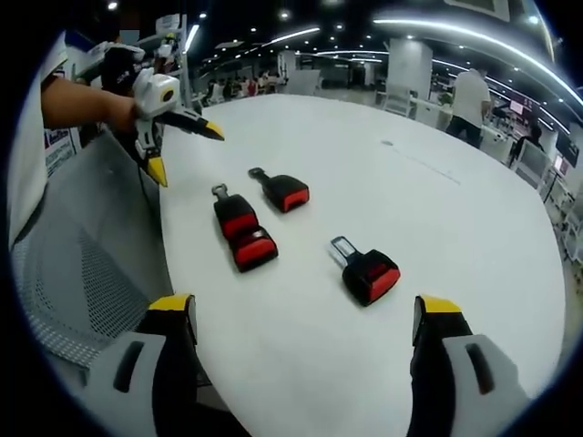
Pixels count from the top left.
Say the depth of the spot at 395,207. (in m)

0.321m

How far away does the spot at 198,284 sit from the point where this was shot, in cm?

20.5cm

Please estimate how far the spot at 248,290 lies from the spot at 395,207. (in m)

0.283m

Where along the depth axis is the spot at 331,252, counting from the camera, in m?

0.246m

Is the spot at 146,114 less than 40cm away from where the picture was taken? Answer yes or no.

yes

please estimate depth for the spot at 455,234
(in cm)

26.2cm

